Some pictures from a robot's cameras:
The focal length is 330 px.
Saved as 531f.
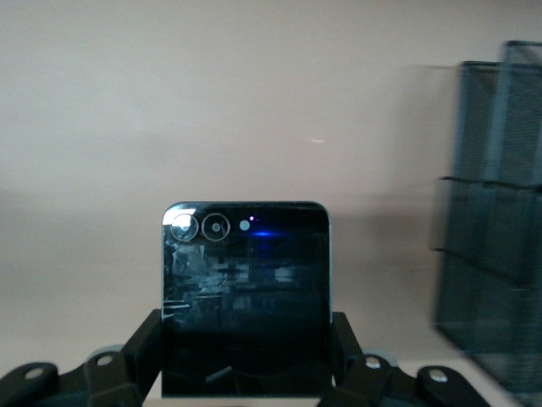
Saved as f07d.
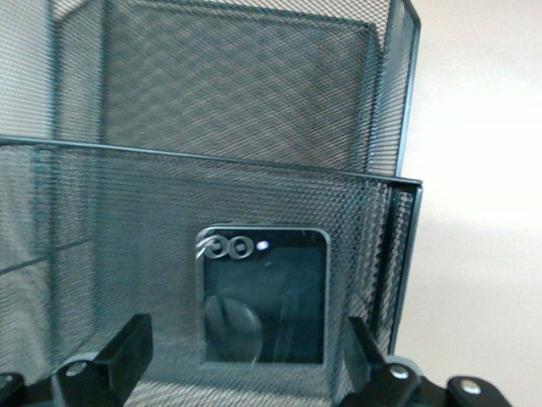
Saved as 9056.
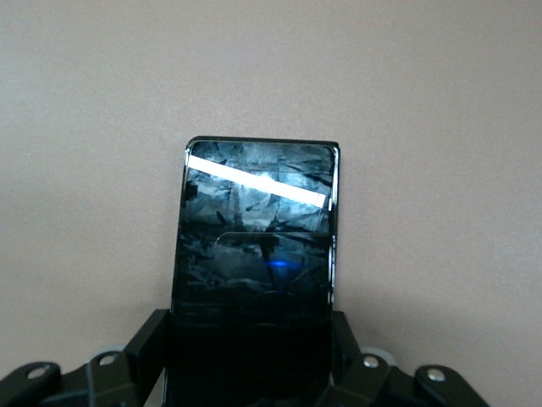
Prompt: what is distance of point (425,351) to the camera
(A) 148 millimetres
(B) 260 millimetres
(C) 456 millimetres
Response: (A)

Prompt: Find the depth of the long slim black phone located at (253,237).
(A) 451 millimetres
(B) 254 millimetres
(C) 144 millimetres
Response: (C)

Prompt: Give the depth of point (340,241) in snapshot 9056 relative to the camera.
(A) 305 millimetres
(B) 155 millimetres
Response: (B)

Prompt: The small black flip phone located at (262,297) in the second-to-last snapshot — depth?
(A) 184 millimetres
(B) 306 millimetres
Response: (A)

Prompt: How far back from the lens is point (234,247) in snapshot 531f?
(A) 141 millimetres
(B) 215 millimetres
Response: (A)

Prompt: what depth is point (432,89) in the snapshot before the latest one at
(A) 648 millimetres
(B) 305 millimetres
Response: (B)

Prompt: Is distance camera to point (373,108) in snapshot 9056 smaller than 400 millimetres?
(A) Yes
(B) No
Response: (A)

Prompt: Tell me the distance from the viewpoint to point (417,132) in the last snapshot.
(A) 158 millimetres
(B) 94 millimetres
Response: (A)

